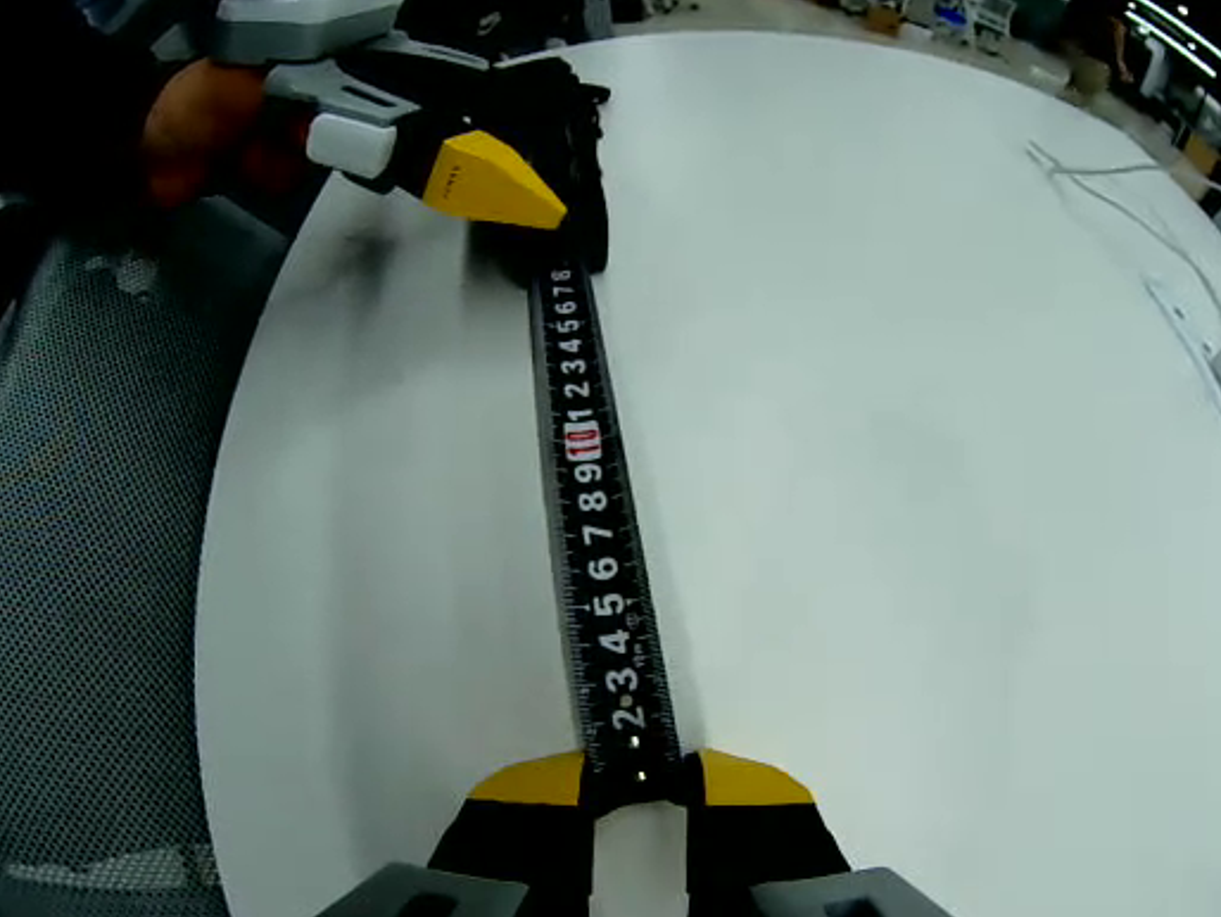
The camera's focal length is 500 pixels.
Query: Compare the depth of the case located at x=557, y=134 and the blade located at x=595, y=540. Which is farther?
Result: The case.
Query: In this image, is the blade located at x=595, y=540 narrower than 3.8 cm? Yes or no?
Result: Yes.
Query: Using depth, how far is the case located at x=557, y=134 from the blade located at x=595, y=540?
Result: 154 mm.
